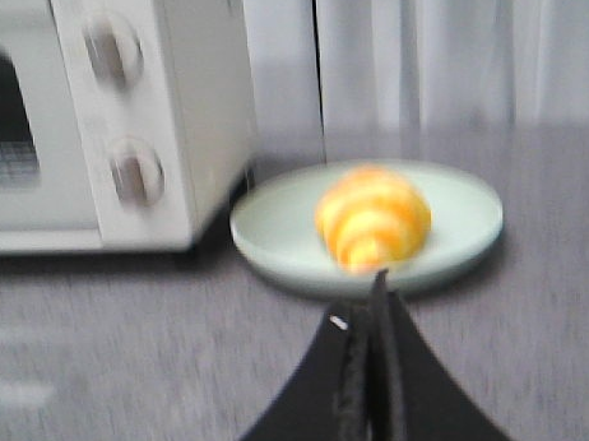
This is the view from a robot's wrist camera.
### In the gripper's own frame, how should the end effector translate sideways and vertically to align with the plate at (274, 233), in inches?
You'd move 2.6 inches left and 5.4 inches down.

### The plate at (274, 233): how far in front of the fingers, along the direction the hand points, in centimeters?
33.0 centimeters more.

